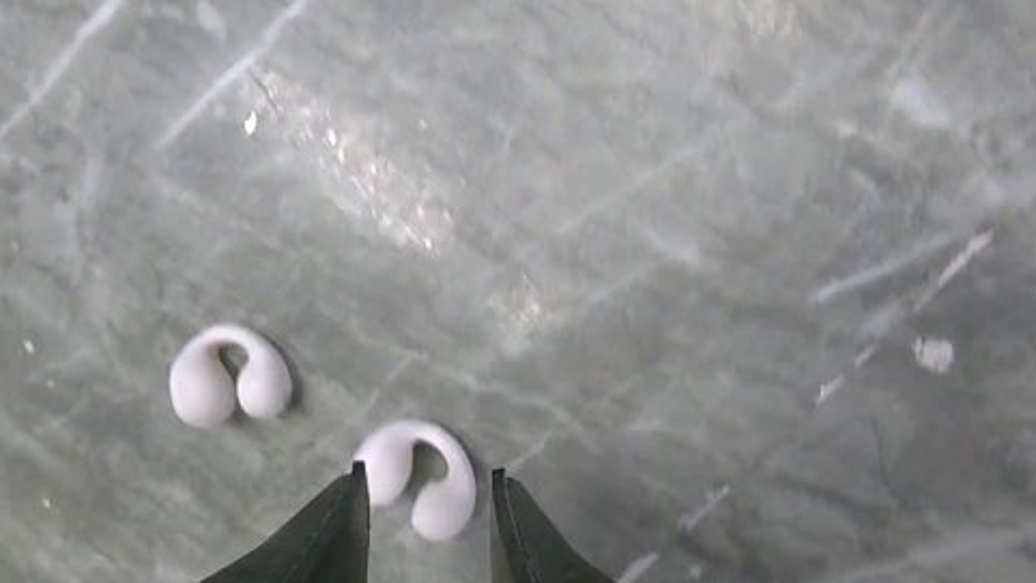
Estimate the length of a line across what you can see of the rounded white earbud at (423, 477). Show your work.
Physical size ≈ 2.7 cm
Opposite edges: (366, 441), (473, 508)
Apparent size = √((473 − 366)² + (508 − 441)²) = 126 px
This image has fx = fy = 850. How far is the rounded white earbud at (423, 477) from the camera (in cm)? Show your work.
Depth = focal length × physical size ÷ apparent size = 850 × 2.7 ÷ 126 = 18.2 cm
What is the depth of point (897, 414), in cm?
15.3
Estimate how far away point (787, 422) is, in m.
0.160
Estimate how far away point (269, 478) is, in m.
0.205
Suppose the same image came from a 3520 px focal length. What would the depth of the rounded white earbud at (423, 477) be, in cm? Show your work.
Depth = focal length × physical size ÷ apparent size = 3520 × 2.7 ÷ 126 = 75.4 cm
